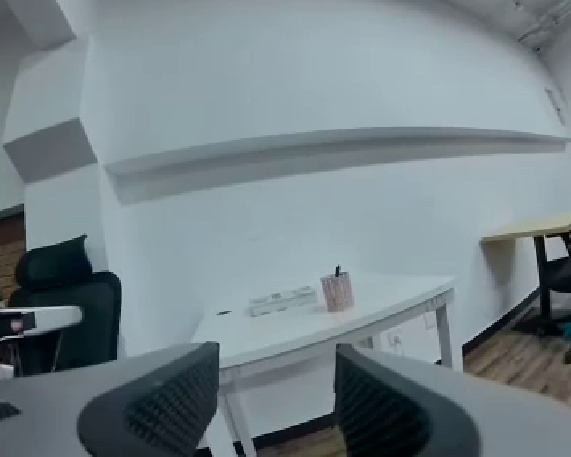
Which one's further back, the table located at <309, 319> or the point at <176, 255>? the point at <176, 255>
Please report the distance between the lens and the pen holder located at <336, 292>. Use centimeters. about 67.3 cm
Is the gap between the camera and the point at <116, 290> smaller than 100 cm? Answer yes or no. yes
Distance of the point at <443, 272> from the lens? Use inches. about 54.7 in
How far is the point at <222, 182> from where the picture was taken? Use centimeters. about 116.2 cm
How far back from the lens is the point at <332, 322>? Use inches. about 22.9 in
